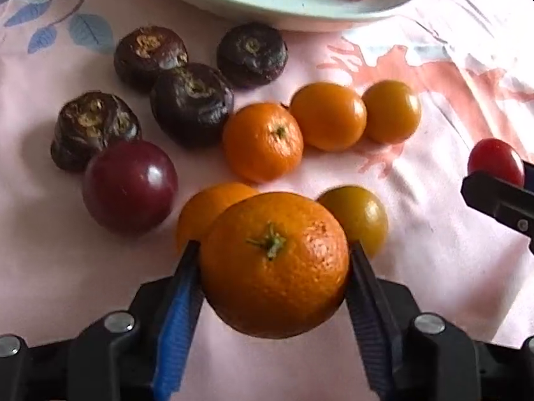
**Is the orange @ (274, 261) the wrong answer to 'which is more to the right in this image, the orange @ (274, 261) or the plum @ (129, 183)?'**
No.

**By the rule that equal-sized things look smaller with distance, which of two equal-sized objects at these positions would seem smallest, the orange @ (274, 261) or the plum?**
The plum.

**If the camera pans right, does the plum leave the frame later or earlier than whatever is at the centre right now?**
Earlier.

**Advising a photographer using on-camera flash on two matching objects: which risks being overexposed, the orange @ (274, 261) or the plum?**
The orange.

